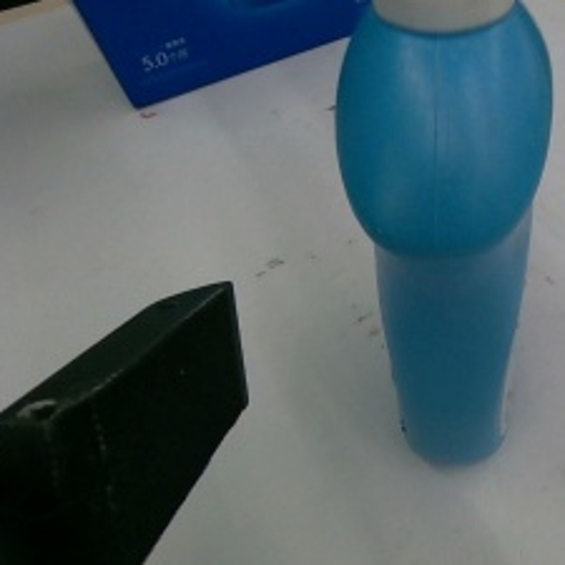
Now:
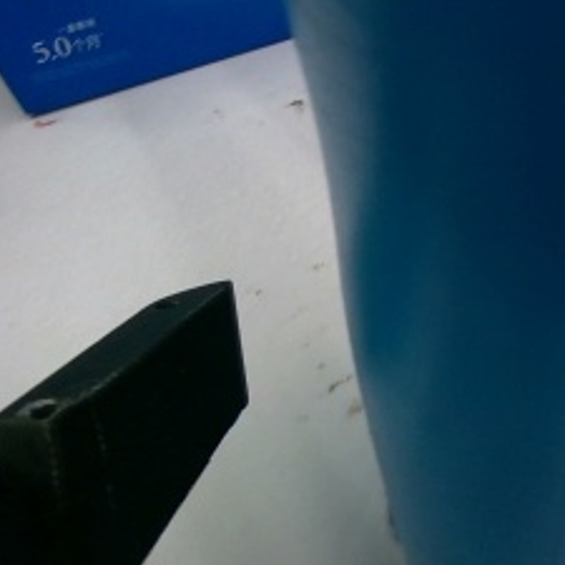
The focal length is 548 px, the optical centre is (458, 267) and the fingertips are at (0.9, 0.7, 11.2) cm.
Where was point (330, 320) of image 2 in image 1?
[360, 277]
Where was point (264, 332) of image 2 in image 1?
[316, 284]
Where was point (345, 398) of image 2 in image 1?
[369, 324]
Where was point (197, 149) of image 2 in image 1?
[264, 144]
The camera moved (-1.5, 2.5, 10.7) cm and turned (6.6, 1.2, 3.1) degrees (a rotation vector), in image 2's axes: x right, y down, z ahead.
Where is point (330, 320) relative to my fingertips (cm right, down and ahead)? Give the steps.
In image 1: (360, 277)
Lens distortion: small, but the point shifts too little to triangulate reliably
Depth by eye ≈ 18.2 cm
Right of the camera = (x - centre x) * depth / focal length = (330 - 458) * 18.2 / 548 = -4.3 cm
Down from the camera = (y - centre y) * depth / focal length = (320 - 267) * 18.2 / 548 = 1.8 cm
From the fingertips = (right, down, depth) - fingertips = (-4.3, 1.8, 18.2) - (0.9, 0.7, 11.2) = (-5.2, 1.1, 7.0) cm
Between the fingers? no
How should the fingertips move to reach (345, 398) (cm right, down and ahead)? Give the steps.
In image 1: (369, 324)
Lens distortion: small
Without the rotation = (369, 324) rotated by (-6.6, -1.2, -3.1) degrees = (360, 394)
Parallax in x = 360 - 345 = 15 px
Pixels from centre = 360 - 458 = -98 px
Depth = (focal length * move right - pixels from centre * move ahead) / parallax = (548 * (-1.5) - (-98) * 10.7) / 15 = (-822 - (-1048.6)) / 15 = 226.6 / 15 = 15.1 cm
Right of the camera = (x - centre x) * depth / focal length = (345 - 458) * 15.1 / 548 = -3.1 cm
Down from the camera = (y - centre y) * depth / focal length = (398 - 267) * 15.1 / 548 = 3.6 cm
From the fingertips = (right, down, depth) - fingertips = (-3.1, 3.6, 15.1) - (0.9, 0.7, 11.2) = (-4.0, 2.9, 3.9) cm
Between the fingers? no
